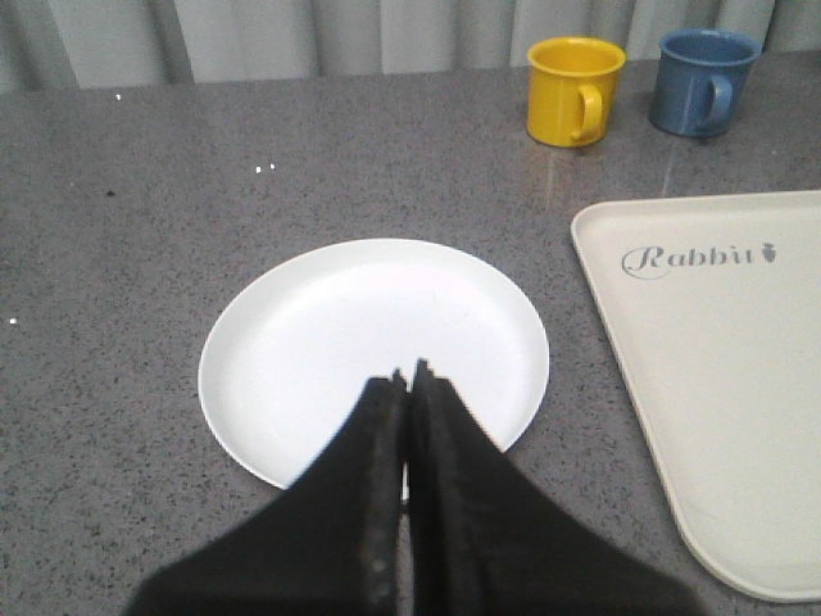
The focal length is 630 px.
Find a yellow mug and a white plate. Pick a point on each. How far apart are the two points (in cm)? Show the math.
Yellow mug: pixel (554, 114), depth ≈ 50.9 cm
White plate: pixel (349, 313), depth ≈ 38.4 cm
Offset across the image ≈ 21.7 cm
Depth offset = 50.9 - 38.4 = 12.5 cm
Distance = √(offset across the image² + depth offset²) = √(21.7² + 12.5²) = 25.0 cm
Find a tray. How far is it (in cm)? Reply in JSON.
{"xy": [706, 282], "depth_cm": 38.5}
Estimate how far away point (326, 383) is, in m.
0.343
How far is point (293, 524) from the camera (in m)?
0.070
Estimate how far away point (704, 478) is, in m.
0.289
